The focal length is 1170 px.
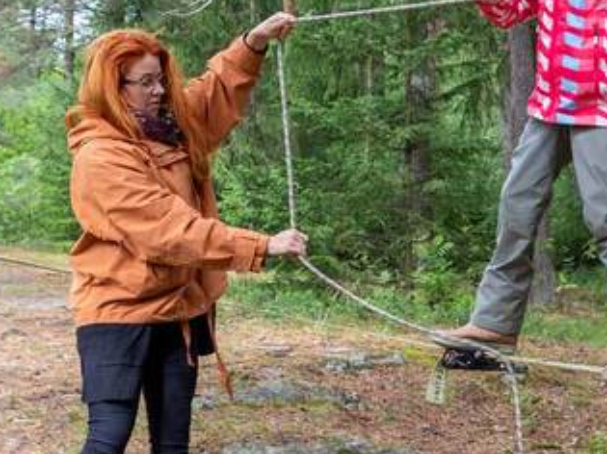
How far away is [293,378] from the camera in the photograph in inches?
276

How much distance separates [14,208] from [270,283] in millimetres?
13129

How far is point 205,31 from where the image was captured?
14.6 metres

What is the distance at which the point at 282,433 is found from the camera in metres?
5.88

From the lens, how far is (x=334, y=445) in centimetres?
568

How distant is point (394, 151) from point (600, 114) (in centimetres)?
762

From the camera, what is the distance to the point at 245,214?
451 inches

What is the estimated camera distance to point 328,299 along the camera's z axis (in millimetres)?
11151

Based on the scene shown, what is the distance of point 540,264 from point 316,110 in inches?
118

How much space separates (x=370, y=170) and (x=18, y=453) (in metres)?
6.08

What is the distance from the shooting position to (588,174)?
385cm

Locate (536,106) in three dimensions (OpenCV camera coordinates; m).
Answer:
(0.80, -0.42, 3.97)

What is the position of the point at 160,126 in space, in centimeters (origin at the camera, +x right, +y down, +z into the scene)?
(-46, -33, 395)

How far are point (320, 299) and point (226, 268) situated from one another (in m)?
7.54

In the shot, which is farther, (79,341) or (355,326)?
(355,326)

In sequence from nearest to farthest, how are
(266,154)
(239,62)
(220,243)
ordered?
(220,243), (239,62), (266,154)

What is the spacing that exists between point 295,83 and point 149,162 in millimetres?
8742

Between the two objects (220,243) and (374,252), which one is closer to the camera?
(220,243)

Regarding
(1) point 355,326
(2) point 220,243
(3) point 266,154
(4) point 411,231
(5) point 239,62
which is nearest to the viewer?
(2) point 220,243

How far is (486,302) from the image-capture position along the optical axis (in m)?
4.23

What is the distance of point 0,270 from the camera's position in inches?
570

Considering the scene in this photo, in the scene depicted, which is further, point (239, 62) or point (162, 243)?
point (239, 62)

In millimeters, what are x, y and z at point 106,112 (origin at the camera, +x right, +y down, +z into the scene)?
(-615, -366, 3864)
